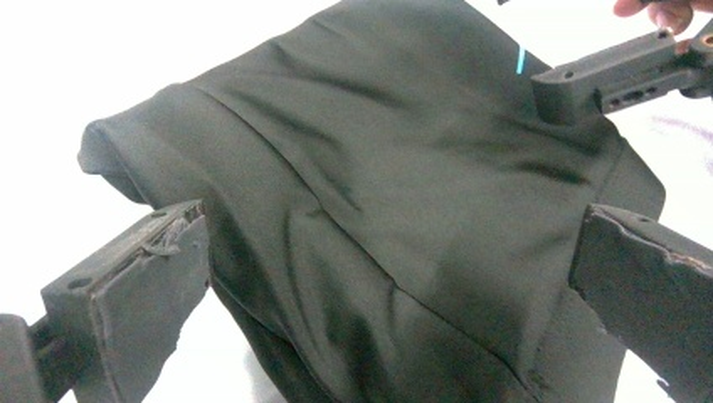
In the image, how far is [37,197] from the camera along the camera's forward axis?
0.439ft

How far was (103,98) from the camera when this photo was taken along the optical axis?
0.16 metres

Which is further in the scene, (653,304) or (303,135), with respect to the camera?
(303,135)

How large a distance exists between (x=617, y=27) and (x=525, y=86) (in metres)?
0.15

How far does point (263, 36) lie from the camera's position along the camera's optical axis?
7.60 inches

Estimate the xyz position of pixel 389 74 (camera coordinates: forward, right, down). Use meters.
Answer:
(0.183, 0.016, -0.064)

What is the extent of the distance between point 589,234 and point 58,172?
17.8cm

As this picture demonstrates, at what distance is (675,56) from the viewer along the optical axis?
0.388 feet

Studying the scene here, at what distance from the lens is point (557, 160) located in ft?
0.58

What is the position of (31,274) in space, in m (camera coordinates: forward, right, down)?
(0.120, -0.108, 0.024)

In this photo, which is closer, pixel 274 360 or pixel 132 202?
pixel 274 360

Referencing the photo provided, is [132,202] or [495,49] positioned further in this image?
[495,49]

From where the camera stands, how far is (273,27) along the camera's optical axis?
0.649 ft

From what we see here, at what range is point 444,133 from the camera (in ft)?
0.57

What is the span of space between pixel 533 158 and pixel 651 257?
0.390ft

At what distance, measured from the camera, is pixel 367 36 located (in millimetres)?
193

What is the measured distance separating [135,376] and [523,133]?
18.2 cm

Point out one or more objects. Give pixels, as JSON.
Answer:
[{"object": "black garment", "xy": [379, 168]}]
